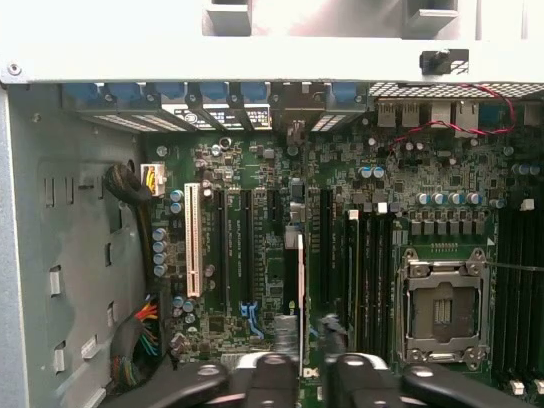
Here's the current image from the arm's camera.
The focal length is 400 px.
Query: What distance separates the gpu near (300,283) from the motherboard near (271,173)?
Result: Roughly 10.1 centimetres in a straight line.
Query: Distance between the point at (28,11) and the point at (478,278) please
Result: It's about 41.0 centimetres.
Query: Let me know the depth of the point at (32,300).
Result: About 17.4 centimetres from the camera.
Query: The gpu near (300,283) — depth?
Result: 23.6 centimetres.
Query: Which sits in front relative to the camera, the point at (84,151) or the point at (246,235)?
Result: The point at (84,151) is the nearer one.
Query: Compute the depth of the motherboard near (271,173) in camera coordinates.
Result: 30.6 centimetres, roughly.
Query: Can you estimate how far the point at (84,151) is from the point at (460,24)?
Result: The distance is about 29.7 centimetres.
